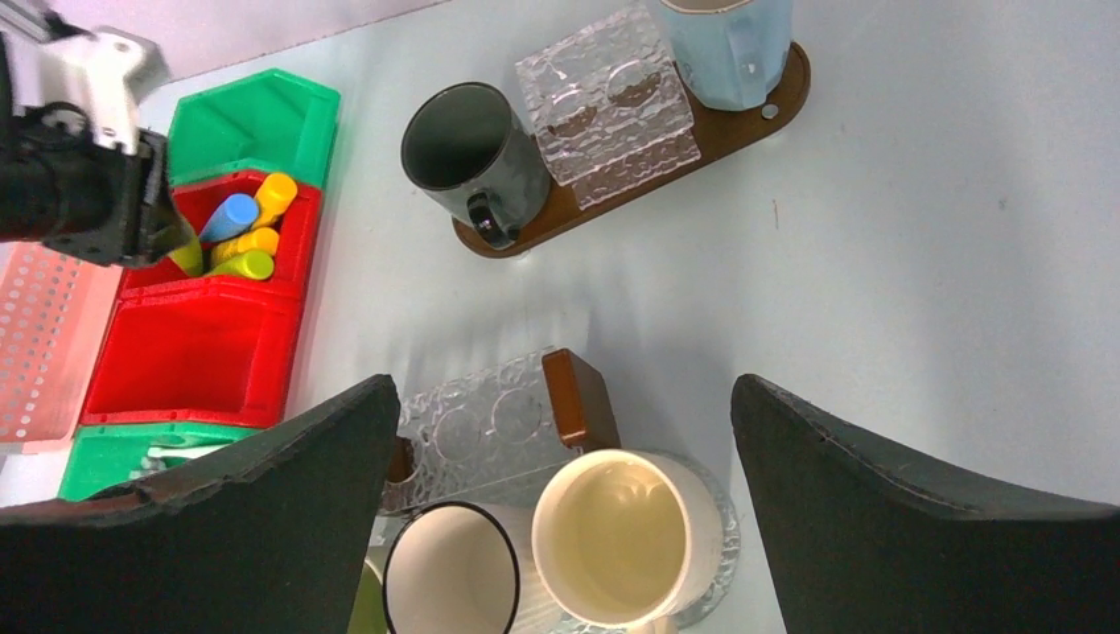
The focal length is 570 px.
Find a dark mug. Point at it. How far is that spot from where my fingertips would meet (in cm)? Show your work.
Where the fingertips would meet: pixel (562, 384), depth ≈ 14.9 cm
Dark mug: pixel (464, 155), depth ≈ 46.1 cm
Ahead = object depth - fingertip depth = 46.1 - 14.9 = 31.2 cm
Right of the fingertips ≈ -8.1 cm
Down from the fingertips ≈ -15.0 cm
Straight-line distance = √(ahead² + right² + down²) = √(31.2² + (-8.1)² + (-15.0)²) = 35.6 cm
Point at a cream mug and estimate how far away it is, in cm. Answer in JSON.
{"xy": [628, 525], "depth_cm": 37.4}
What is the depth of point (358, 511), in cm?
12.1
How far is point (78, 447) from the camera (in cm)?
49.8
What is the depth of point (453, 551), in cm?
37.1
